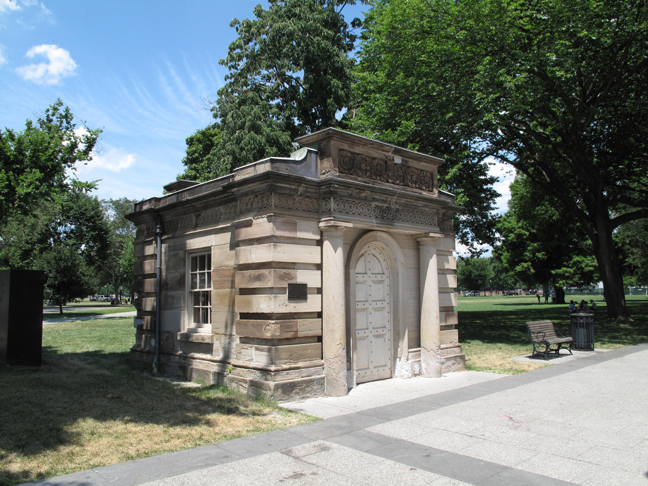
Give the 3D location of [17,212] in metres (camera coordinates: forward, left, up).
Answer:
(21.61, 13.83, 1.37)

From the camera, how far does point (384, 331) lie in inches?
413

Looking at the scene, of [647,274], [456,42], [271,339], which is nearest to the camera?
[271,339]

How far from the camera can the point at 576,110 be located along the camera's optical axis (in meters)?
19.7

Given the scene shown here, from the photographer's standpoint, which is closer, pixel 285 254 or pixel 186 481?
pixel 186 481

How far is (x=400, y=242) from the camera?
10945 millimetres

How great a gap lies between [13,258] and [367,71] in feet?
106

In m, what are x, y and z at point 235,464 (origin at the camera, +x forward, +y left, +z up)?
(5.32, 0.98, -2.46)

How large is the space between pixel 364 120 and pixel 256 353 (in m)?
13.5

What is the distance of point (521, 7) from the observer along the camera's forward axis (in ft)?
59.7

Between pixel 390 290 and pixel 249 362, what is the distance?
3602 millimetres

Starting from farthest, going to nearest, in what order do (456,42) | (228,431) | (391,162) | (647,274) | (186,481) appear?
(647,274)
(456,42)
(391,162)
(228,431)
(186,481)

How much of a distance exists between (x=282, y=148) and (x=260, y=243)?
18038 millimetres

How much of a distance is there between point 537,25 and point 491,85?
133 inches

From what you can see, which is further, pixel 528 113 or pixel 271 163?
pixel 528 113

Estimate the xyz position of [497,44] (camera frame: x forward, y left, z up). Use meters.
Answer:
(17.20, -6.21, 7.12)

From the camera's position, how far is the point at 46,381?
987 centimetres

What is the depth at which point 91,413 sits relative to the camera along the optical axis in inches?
293

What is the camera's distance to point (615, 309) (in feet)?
78.2

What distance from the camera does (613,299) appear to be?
2375 centimetres

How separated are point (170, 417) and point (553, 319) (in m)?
24.3

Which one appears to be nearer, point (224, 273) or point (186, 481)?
point (186, 481)

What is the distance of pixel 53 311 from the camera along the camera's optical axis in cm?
4634
